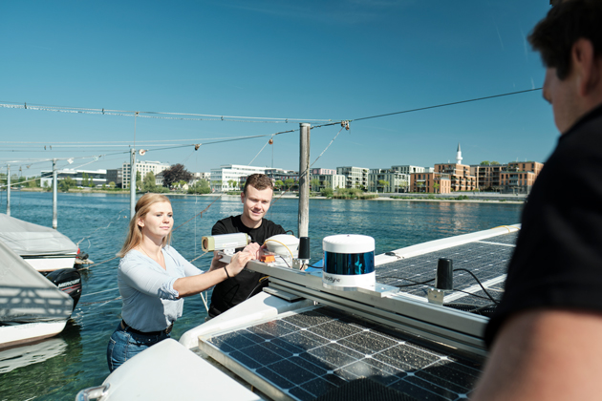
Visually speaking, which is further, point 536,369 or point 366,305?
point 366,305

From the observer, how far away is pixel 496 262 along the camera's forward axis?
482cm

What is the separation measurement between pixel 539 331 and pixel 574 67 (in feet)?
1.31

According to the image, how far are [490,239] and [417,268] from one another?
3.51 metres

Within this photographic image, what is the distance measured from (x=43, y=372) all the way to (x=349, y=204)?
73.7 m

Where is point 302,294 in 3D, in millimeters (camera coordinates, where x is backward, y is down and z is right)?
(-2734, 684, 10)

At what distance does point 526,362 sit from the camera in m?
0.46

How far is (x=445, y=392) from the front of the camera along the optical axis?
158 cm

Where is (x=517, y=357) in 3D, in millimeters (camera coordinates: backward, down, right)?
(-470, 196, 270)

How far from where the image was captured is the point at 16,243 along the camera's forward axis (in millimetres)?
11469

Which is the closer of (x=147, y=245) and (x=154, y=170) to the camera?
(x=147, y=245)

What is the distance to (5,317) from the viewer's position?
7.11m

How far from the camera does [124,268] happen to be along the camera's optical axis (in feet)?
9.15

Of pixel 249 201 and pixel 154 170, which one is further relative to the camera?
pixel 154 170

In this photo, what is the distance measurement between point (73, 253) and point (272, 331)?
12705mm

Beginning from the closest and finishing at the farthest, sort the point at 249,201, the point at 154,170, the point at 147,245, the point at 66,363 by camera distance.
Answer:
the point at 147,245
the point at 249,201
the point at 66,363
the point at 154,170

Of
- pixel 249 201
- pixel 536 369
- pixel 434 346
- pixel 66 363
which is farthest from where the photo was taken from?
pixel 66 363

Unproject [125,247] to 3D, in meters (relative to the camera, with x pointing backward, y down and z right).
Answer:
(-3.05, 0.38, -1.42)

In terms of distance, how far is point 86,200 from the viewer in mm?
73062

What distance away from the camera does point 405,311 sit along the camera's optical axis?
214 cm

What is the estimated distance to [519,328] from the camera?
18.6 inches

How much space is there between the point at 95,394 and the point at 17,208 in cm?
5998

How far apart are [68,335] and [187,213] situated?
40.9m
